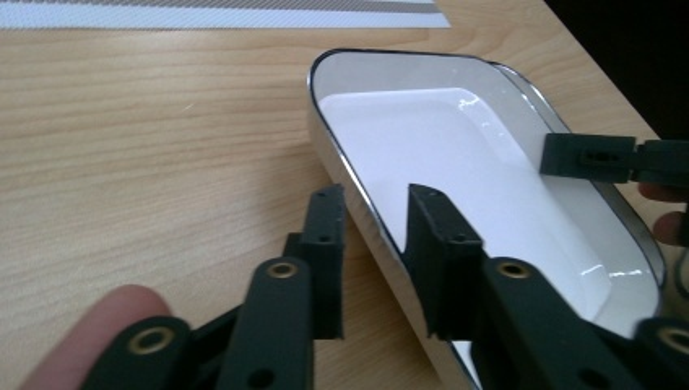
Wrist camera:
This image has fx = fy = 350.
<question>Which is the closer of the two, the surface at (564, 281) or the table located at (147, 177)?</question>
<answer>table located at (147, 177)</answer>
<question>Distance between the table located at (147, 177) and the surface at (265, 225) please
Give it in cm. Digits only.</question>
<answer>4.8</answer>
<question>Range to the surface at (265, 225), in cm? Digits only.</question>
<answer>14.2</answer>
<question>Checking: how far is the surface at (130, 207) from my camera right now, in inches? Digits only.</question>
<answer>4.9</answer>
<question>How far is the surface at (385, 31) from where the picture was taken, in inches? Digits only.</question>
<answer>9.2</answer>
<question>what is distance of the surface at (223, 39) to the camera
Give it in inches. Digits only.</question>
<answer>7.0</answer>
